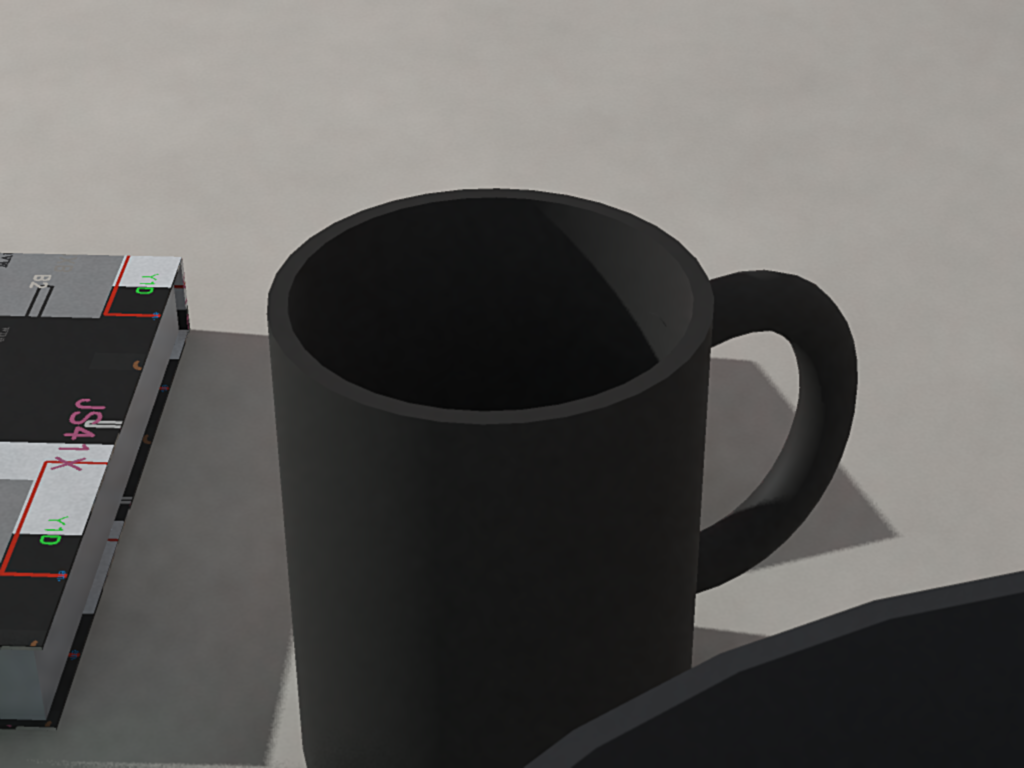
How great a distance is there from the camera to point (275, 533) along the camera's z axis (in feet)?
1.29

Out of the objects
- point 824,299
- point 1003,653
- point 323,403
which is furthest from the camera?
point 824,299

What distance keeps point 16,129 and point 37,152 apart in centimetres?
1.5

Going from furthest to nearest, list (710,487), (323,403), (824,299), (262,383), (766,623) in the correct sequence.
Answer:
(262,383), (710,487), (766,623), (824,299), (323,403)

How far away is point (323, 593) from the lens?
1.004 feet

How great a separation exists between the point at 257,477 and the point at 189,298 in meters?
0.07

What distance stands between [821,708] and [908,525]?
20.1 cm

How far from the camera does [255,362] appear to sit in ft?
1.46

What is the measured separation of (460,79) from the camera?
0.56 metres

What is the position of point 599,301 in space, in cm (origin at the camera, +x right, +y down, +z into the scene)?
(1.4, -1.3, 33.0)

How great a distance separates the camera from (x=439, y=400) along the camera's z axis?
34.6 cm

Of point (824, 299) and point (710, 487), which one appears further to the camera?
point (710, 487)

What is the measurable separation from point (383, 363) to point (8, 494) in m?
0.08

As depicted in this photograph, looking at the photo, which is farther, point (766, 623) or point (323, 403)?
point (766, 623)

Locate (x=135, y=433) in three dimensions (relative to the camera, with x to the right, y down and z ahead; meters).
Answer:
(-0.076, 0.010, 0.412)

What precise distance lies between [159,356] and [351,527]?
0.15m

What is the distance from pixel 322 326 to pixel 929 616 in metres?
0.14

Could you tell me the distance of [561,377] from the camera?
343 millimetres

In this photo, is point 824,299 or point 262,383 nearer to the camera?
point 824,299

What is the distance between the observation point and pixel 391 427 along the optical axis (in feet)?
0.91

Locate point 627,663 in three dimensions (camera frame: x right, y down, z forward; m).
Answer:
(0.017, 0.042, 0.307)

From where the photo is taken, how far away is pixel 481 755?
309 mm

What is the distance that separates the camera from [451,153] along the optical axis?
0.52 meters
